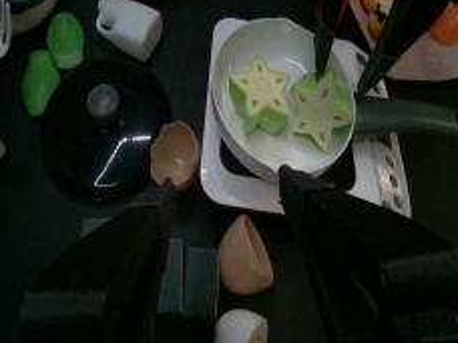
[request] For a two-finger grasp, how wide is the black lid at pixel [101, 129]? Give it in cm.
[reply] 9.1 cm
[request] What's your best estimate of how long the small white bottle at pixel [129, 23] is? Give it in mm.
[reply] 62 mm
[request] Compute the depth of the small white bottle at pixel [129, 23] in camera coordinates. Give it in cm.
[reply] 30.2 cm
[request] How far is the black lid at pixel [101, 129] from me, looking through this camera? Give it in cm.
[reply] 26.7 cm
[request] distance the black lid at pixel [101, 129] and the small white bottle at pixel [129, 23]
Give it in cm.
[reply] 8.6 cm
